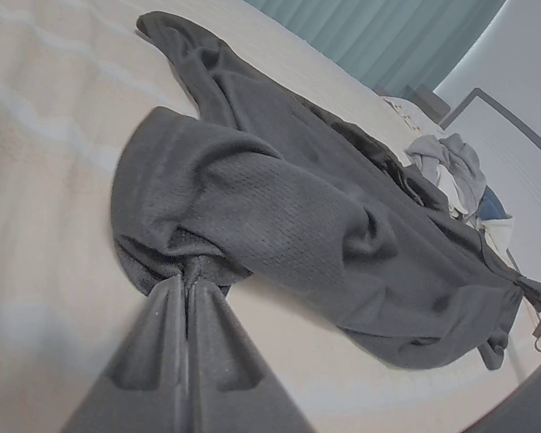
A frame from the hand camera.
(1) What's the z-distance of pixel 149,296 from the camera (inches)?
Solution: 3.2
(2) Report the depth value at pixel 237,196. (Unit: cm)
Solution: 10.8
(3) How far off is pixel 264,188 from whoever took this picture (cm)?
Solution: 11.0
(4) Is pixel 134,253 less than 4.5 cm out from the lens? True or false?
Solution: false
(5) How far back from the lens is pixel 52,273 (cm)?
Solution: 6.7
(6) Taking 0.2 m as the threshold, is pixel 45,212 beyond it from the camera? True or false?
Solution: false
